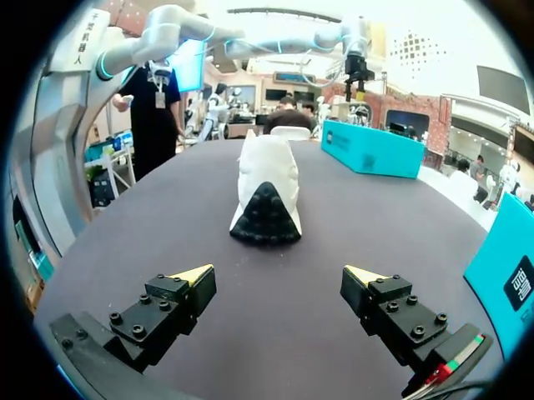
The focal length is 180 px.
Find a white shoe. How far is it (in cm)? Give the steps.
Position in the image: (265, 217)
Edge pixels: (264, 242), (278, 136)
Size in pixels = sqrt((278 - 264)^2 + (242 - 136)^2) = 107 px
Actual size ≈ 12.0 cm
Depth = focal length * actual size / size in pixels = 180 * 12.0 / 107 = 20.2 cm
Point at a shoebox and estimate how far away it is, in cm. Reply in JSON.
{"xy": [375, 152], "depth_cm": 46.0}
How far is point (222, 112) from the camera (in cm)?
266.5
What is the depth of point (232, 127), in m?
2.40
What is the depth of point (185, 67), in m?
1.04
